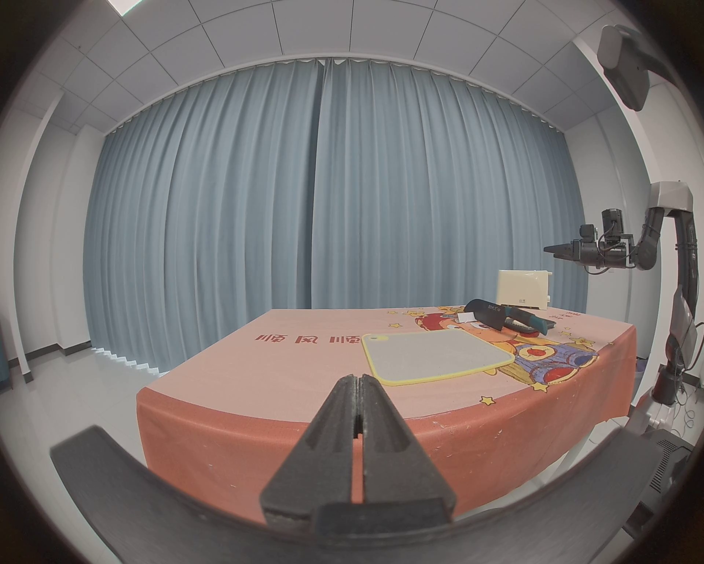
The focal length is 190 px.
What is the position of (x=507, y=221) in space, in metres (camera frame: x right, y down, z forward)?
(1.278, -0.490, 1.237)

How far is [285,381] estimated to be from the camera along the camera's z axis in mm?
237

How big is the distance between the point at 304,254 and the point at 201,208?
89.3 centimetres

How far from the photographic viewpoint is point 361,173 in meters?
1.173

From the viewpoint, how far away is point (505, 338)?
1.143 feet

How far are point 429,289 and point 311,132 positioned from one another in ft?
4.538

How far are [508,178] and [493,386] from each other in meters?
1.831

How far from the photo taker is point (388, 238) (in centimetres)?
120.6

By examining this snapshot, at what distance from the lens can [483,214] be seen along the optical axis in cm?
123.0

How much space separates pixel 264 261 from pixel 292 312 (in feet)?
2.156

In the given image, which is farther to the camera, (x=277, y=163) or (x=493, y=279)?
(x=493, y=279)

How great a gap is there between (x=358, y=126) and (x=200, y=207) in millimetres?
1299

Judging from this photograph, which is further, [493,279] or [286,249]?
[493,279]

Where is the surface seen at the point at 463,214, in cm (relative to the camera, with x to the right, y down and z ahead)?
(83.0, -48.9, 122.8)

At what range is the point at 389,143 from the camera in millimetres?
1166

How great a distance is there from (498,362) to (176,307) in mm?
1859

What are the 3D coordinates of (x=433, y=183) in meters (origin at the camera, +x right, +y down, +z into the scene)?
(0.586, -0.691, 1.187)

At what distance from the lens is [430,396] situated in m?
0.200

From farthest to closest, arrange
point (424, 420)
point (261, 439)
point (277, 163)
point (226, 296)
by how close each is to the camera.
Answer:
1. point (226, 296)
2. point (277, 163)
3. point (424, 420)
4. point (261, 439)

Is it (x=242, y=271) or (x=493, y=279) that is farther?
(x=493, y=279)

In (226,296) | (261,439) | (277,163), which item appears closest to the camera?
(261,439)

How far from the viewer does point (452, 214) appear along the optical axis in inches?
48.16

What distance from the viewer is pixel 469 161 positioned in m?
1.188
